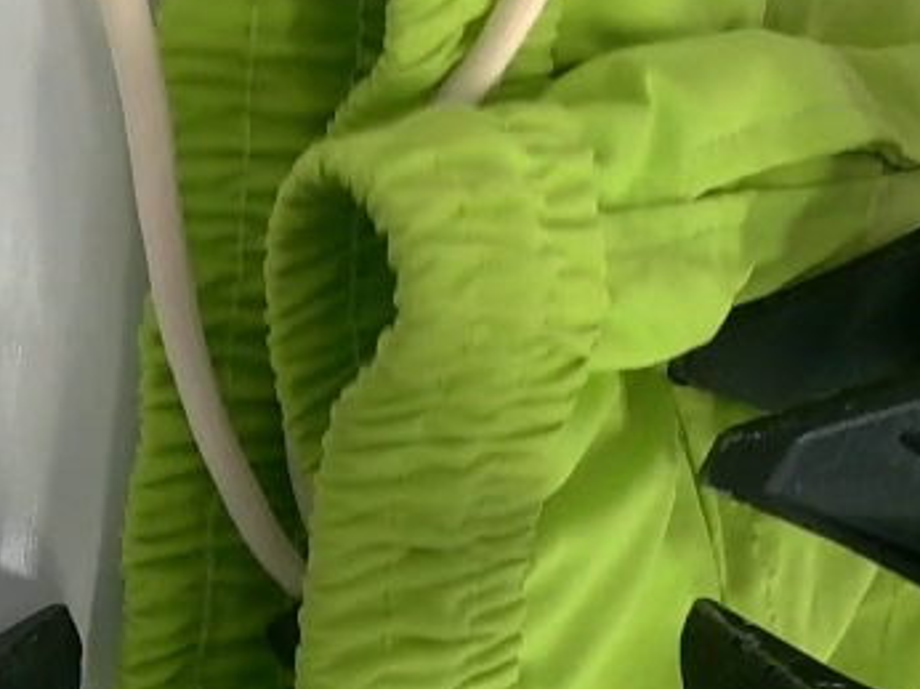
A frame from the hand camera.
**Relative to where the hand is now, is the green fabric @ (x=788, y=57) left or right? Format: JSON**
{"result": "right"}

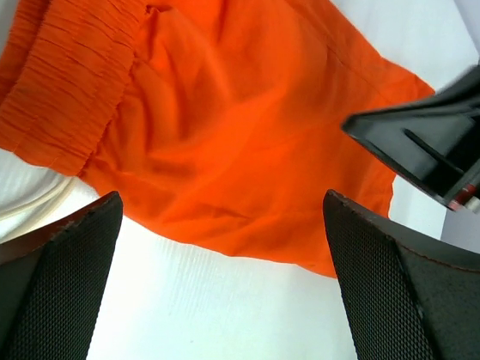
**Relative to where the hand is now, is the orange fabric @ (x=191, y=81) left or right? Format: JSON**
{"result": "left"}

